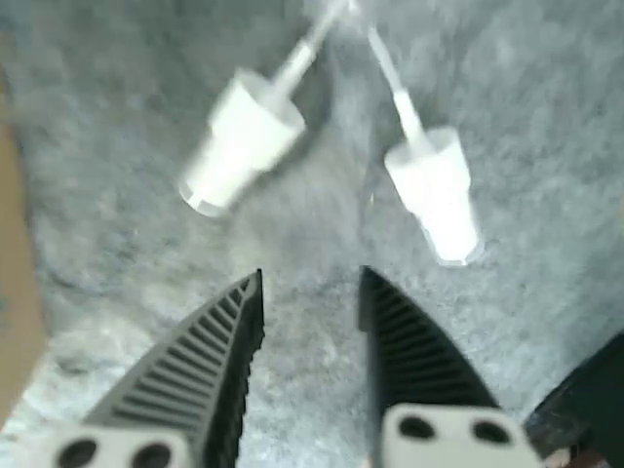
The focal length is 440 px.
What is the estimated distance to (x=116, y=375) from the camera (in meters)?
0.20

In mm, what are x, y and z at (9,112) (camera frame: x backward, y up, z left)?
(-139, 39, 95)

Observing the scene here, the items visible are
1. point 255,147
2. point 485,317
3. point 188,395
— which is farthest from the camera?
point 485,317

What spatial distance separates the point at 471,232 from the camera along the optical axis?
15.6cm

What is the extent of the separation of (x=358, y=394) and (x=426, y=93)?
14.1 cm

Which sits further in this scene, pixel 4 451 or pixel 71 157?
pixel 4 451

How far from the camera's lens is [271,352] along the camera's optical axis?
19.9 cm

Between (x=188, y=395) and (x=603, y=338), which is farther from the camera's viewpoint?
(x=603, y=338)

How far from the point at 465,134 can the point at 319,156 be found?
0.169 feet

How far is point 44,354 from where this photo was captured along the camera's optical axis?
19.4 cm

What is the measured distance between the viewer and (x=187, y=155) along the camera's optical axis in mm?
156

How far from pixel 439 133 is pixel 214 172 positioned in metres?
0.08

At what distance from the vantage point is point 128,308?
0.19 m

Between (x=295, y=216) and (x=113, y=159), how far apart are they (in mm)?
68

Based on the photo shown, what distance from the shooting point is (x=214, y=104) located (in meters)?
0.15

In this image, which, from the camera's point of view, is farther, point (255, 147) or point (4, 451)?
point (4, 451)

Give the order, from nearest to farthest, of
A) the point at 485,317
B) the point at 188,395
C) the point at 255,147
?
the point at 188,395
the point at 255,147
the point at 485,317

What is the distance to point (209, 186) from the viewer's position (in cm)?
15.5

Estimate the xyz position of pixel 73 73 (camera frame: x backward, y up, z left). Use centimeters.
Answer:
(-14.3, 5.3, 7.7)

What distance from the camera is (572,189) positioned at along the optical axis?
16.5cm

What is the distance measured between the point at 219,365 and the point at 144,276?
97 millimetres

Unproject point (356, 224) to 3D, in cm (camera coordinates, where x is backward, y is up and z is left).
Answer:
(-17.0, 0.5, -1.8)

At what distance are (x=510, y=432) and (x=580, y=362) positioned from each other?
164 mm
